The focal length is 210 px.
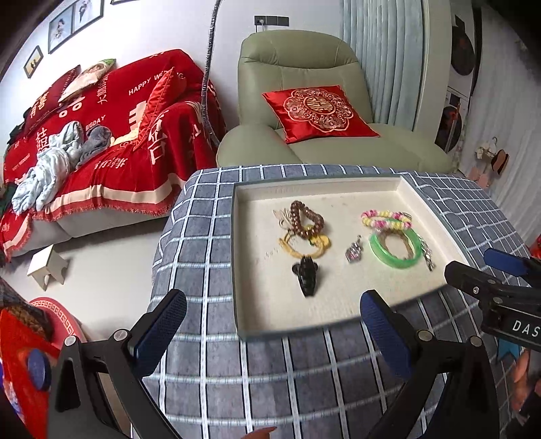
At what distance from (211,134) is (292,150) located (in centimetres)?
31.0

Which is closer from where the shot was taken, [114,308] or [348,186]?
[348,186]

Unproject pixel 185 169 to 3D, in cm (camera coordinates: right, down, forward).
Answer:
(-33.1, -23.4, 71.6)

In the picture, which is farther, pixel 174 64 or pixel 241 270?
pixel 174 64

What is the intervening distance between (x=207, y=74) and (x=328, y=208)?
62.6 cm

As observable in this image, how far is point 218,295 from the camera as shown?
0.678ft

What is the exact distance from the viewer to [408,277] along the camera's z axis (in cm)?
20.6

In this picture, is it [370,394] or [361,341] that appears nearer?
[370,394]

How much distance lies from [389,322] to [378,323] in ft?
0.03

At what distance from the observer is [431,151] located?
0.66 metres

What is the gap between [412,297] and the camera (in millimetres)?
186

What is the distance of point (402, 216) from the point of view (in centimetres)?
25.0

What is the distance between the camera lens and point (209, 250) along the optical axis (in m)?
0.25

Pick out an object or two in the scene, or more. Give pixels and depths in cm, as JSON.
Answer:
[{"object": "black hair clip", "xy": [306, 275], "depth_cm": 19.6}]

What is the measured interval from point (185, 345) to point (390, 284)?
0.733ft

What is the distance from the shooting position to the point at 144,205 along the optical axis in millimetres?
759

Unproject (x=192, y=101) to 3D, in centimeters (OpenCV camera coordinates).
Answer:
(-37.2, -60.0, 78.2)

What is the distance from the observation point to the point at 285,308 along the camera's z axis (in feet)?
0.63
